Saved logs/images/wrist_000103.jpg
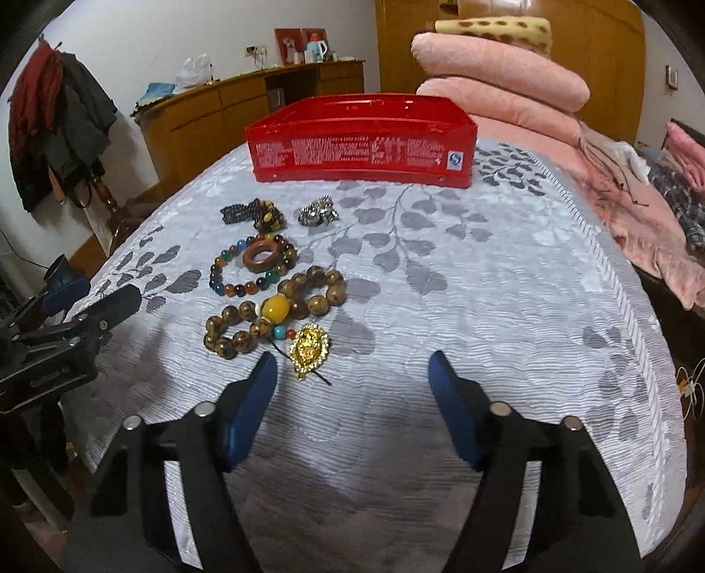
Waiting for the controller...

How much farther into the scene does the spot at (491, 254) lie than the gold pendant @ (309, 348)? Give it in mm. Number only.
44
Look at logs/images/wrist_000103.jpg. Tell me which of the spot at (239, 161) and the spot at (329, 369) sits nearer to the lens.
spot at (329, 369)
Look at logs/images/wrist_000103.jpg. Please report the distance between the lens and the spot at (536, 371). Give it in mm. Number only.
115
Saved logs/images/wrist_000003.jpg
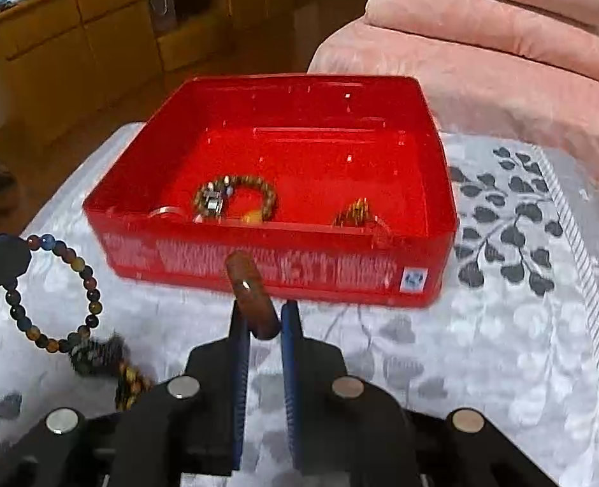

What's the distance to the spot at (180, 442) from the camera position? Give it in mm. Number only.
67
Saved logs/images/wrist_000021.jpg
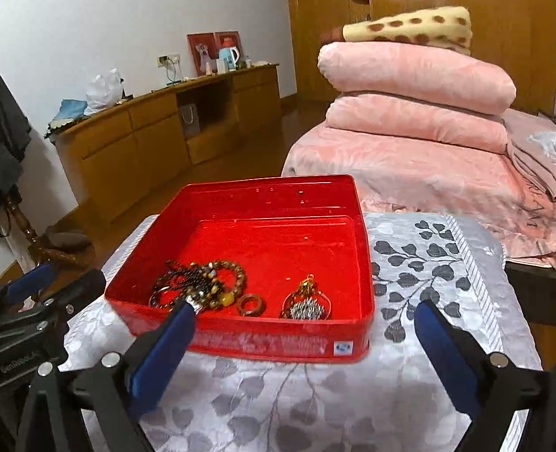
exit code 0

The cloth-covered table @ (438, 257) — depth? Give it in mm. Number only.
286
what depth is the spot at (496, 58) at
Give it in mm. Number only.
1764
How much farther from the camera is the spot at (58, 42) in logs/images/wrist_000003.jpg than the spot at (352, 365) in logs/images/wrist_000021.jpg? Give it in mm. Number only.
969
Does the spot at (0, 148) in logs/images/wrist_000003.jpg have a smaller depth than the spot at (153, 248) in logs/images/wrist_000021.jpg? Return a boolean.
False
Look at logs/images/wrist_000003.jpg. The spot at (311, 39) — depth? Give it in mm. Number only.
2072
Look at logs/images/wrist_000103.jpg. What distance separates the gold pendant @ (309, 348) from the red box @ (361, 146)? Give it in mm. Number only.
199
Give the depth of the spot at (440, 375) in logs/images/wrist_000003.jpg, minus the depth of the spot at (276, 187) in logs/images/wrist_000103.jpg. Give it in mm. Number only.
-56
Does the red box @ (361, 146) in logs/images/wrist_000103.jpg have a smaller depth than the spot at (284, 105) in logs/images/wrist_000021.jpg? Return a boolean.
True
